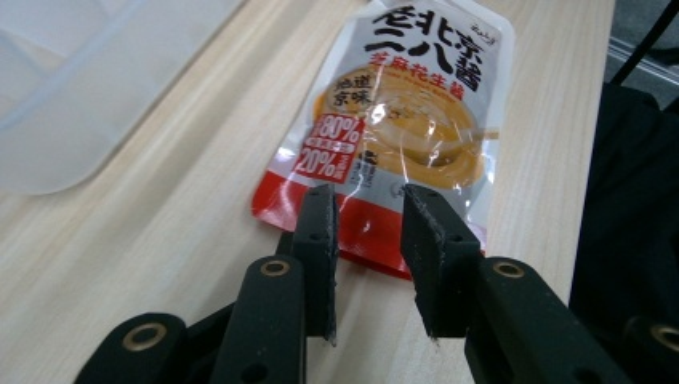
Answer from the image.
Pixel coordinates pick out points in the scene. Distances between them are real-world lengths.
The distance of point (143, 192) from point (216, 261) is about 0.042 metres.
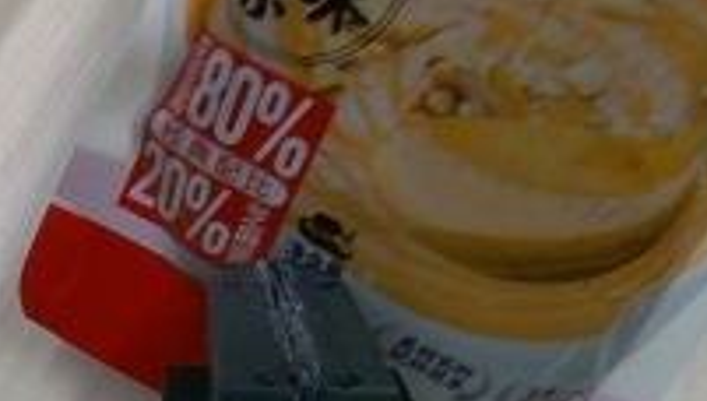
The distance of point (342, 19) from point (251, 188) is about 0.027 metres.
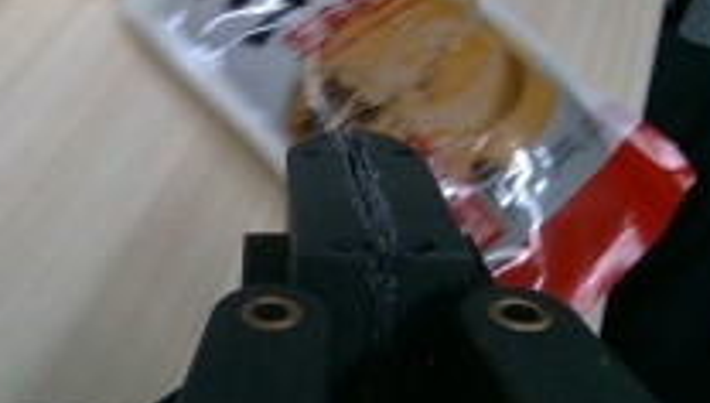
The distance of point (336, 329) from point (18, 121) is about 0.118 metres.
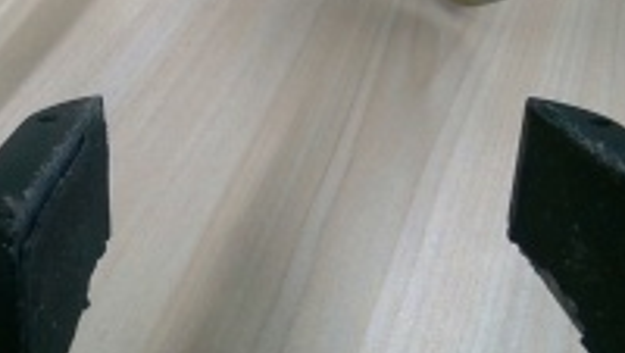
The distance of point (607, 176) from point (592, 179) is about 0.003 metres.
